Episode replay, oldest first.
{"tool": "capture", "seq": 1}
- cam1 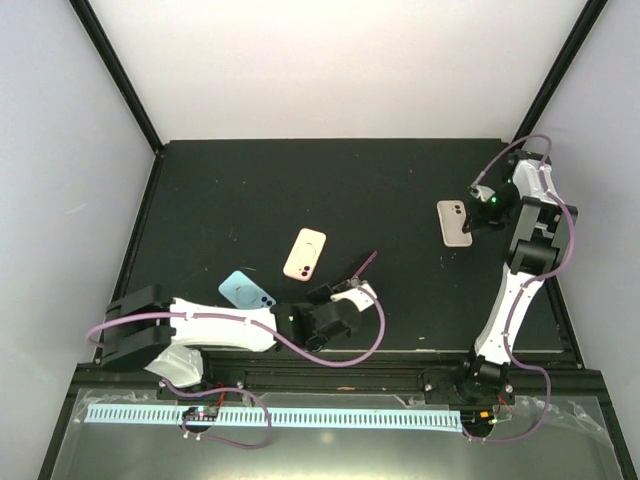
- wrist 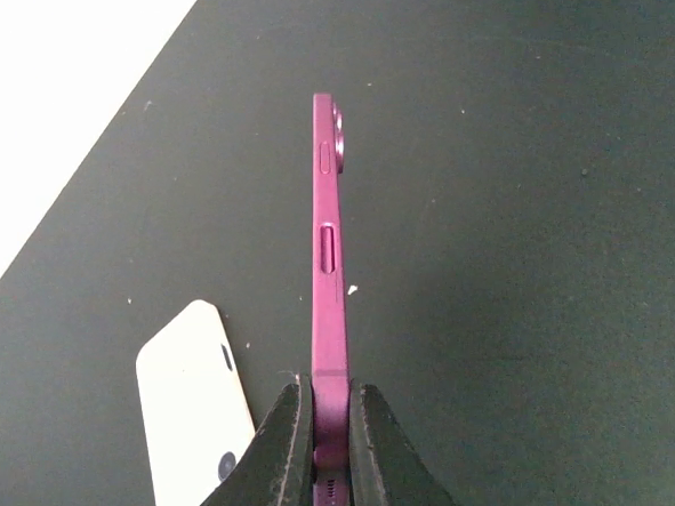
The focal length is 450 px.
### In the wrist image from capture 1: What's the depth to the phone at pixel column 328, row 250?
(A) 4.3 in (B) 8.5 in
(A)

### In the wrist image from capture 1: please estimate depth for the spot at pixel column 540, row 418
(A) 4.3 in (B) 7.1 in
(B)

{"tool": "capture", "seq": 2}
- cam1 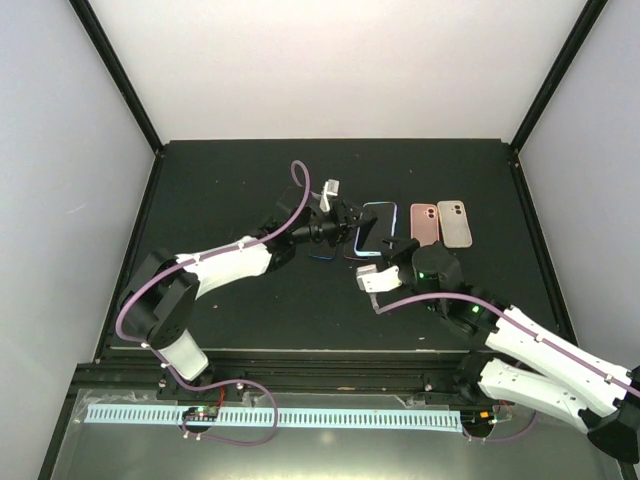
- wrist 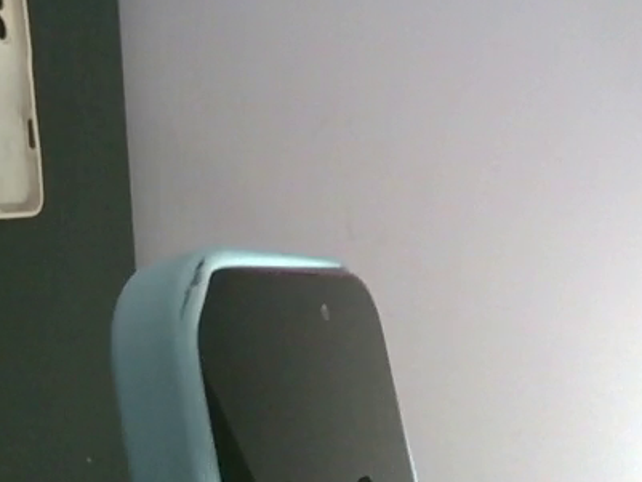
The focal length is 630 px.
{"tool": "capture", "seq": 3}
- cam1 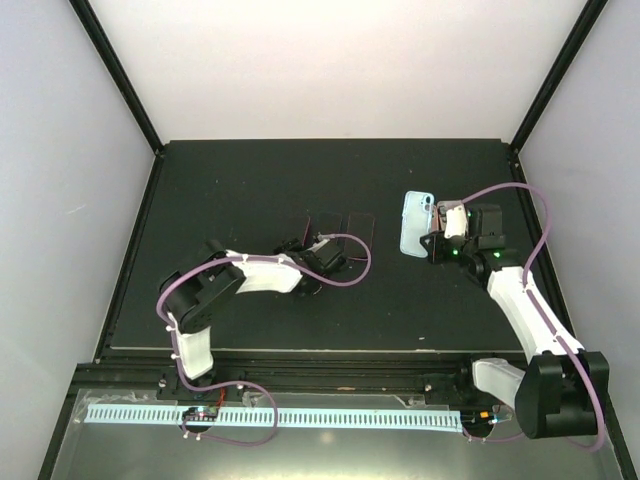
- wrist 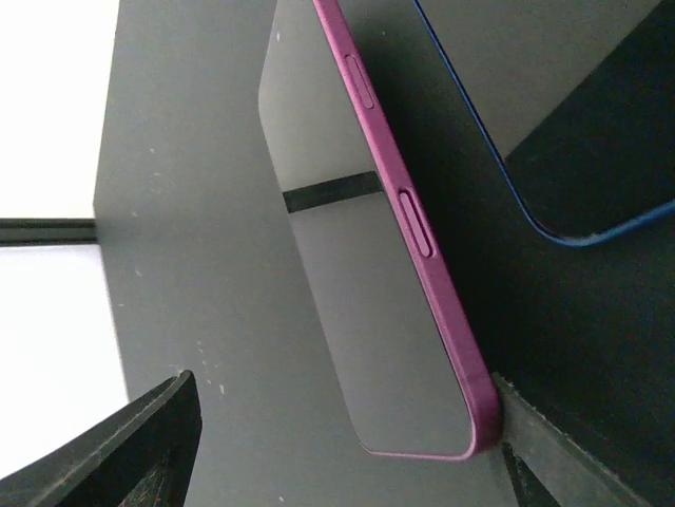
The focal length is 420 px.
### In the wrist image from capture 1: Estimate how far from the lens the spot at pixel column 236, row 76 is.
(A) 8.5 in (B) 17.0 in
(B)

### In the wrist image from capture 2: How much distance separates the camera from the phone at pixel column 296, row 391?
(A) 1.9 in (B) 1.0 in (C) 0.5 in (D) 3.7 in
(D)

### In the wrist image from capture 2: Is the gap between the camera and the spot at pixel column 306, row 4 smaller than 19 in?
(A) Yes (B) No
(B)

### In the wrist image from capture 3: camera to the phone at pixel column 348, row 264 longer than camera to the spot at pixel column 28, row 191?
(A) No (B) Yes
(A)

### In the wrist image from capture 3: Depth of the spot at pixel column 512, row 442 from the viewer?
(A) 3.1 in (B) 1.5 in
(A)

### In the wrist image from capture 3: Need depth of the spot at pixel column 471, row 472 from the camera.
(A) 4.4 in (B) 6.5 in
(A)

